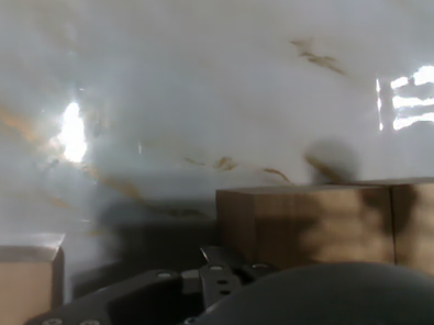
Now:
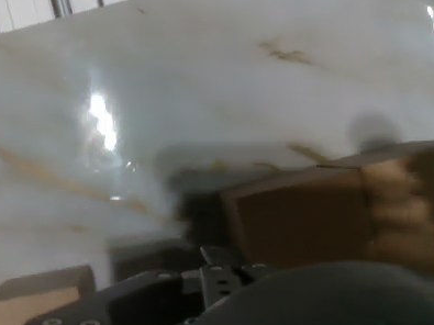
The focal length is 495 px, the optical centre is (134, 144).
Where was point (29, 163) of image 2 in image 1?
[16, 117]
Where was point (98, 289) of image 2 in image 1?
[65, 274]
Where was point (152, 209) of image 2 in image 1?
[142, 195]
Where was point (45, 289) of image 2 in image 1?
[9, 257]
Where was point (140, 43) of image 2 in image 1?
[164, 13]
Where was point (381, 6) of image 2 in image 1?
[421, 29]
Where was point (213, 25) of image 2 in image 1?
[245, 11]
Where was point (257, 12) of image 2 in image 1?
[294, 8]
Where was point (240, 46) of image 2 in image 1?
[269, 39]
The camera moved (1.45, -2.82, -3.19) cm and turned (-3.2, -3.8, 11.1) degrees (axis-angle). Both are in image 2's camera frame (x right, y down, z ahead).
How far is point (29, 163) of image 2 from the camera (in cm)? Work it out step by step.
In image 1: (16, 117)
Lens distortion: small
With the camera's turn undone = (16, 117) rotated by (3.2, 3.8, -11.1) degrees = (44, 110)
Shift in y = 110 - 163 = -53 px
Pixels from centre = 110 - 144 = -34 px
Depth = (focal length · move down - pixels from centre · move ahead) / shift = (495 · (-2.82) - (-34) · (-3.19)) / (-53) = (-1395.9 - 108.46) / (-53) = -1504.36 / (-53) = 28.4 cm
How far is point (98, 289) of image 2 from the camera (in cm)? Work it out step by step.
In image 1: (65, 274)
Lens distortion: small
With the camera's turn undone = (65, 274) rotated by (3.2, 3.8, -11.1) degrees = (122, 252)
Shift in y = 252 - 289 = -37 px
Pixels from centre = 252 - 144 = 108 px
Depth = (focal length · move down - pixels from centre · move ahead) / shift = (495 · (-2.82) - 108 · (-3.19)) / (-37) = (-1395.9 - (-344.52)) / (-37) = -1051.38 / (-37) = 28.4 cm
